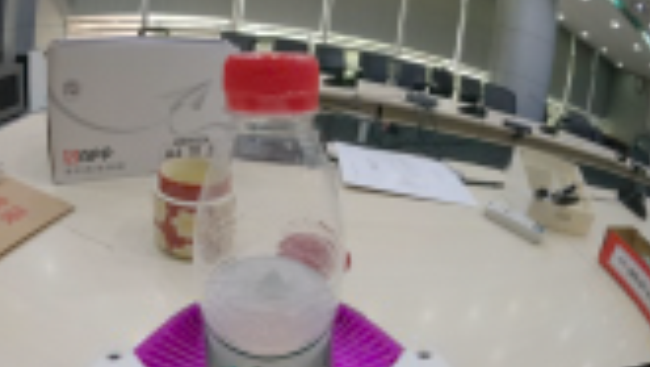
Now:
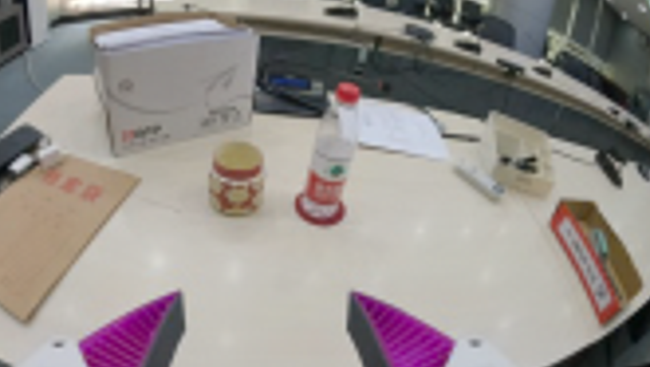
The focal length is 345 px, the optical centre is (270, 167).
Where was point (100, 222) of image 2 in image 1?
[8, 246]
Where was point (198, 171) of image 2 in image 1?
[147, 202]
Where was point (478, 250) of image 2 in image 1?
[532, 299]
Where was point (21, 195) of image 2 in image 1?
out of view
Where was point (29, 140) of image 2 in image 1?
out of view
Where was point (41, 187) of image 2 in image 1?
out of view
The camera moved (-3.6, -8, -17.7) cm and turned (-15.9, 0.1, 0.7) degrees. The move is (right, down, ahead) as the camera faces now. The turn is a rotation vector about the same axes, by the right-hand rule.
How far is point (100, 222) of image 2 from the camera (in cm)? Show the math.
Same point in image 1: (8, 246)
Lens distortion: too large to triangulate
Depth by eye ≈ 49.7 cm
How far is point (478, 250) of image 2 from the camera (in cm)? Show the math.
Same point in image 1: (532, 299)
Lens distortion: too large to triangulate
Depth by eye ≈ 54.3 cm
